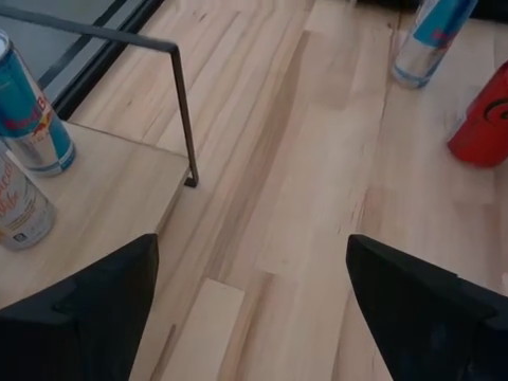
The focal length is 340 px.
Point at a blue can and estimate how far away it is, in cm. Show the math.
Position in the image: (443, 15)
Edges: (414, 25), (448, 47)
Span in pixels = sqrt((448 - 414)**2 + (47 - 25)**2) = 40 px
Physical span ~ 4.8 cm
Distance = focal length * physical span / span in pixels = 340 * 4.8 / 40 = 40.8 cm
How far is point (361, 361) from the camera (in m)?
0.298
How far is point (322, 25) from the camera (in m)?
0.548
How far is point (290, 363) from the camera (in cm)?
29.8
